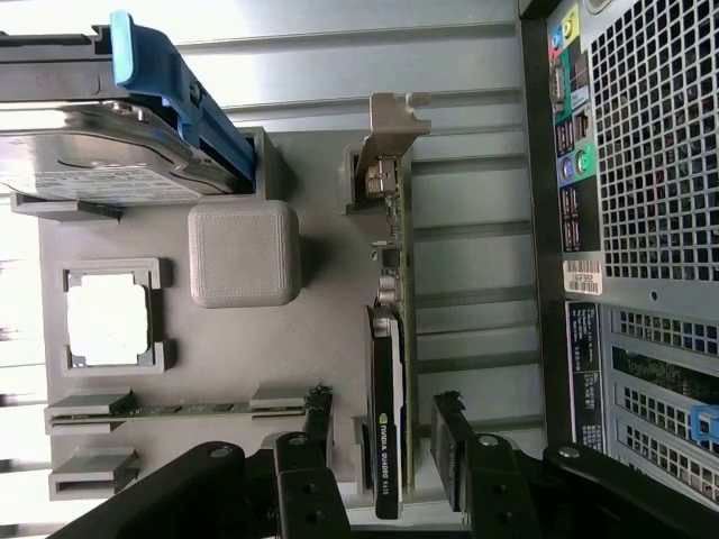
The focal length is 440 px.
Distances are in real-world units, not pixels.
Straight-line distance, the spot at (490, 127) to the spot at (411, 167)? Roughly is fine. Write numbers in words.
Answer:
Fifty-three millimetres.
How far off is the spot at (161, 304) from the spot at (626, 102)? Roughly is fine. Write numbers in words.
Answer:
Two hundred fifty-five millimetres.
Give me the range from the camera to the spot at (626, 102). Roughly is fine. Write numbers in words.
Answer:
One hundred eighty-eight millimetres.
Given the spot at (243, 230) and the spot at (490, 127), return the one farther from the camera.
Answer:
The spot at (490, 127).
What's nearer the camera in this picture, the spot at (234, 493) or the spot at (411, 167)?
Answer:
The spot at (234, 493).
Estimate depth: the spot at (161, 304). Roughly is fine. Write numbers in words.
Answer:
Two hundred fifty-four millimetres.
Work out how far the spot at (297, 19) is from the camera's viewpoint. Roughly is fine. Write numbers in words.
Answer:
Two hundred sixty millimetres.
Give the 3D distance separating the spot at (234, 493) and the spot at (243, 230). Roughly is fine. Write numbers in words.
Answer:
Sixty-four millimetres.
